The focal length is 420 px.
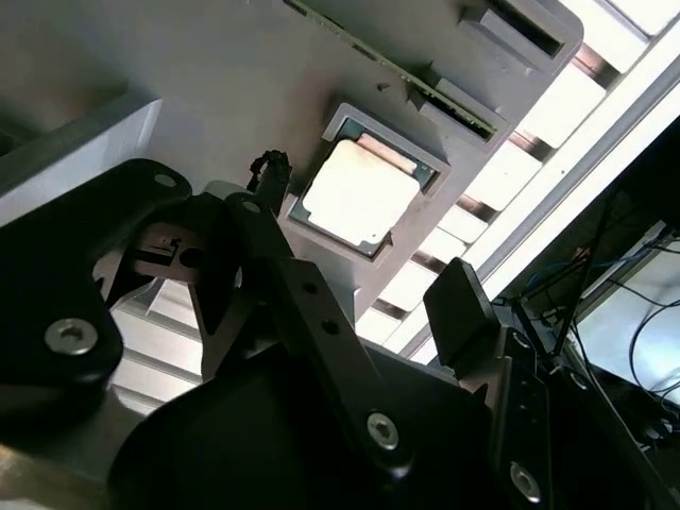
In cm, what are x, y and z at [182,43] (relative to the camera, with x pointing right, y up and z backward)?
(-6.4, 8.5, -17.0)

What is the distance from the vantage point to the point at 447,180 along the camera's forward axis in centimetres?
20.1

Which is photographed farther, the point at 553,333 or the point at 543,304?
the point at 543,304

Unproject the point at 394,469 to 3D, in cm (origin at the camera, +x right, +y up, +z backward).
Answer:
(0.8, -3.2, -6.1)

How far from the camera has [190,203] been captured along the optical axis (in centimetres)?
10.6

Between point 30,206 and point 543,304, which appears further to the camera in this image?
point 543,304

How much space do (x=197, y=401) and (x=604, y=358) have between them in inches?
59.88

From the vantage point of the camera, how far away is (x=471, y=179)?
201 mm

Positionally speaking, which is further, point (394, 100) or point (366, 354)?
point (394, 100)

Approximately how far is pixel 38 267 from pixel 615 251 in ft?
4.010

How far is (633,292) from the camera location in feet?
3.743

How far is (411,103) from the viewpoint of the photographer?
18.2cm

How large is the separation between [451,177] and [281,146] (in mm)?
81

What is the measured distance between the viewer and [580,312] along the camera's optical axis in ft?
3.903

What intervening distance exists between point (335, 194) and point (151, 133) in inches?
3.48

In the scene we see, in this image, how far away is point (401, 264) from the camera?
9.02 inches

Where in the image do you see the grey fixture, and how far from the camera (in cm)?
[214, 74], 17.7 cm

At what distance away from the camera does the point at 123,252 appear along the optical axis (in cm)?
8.9
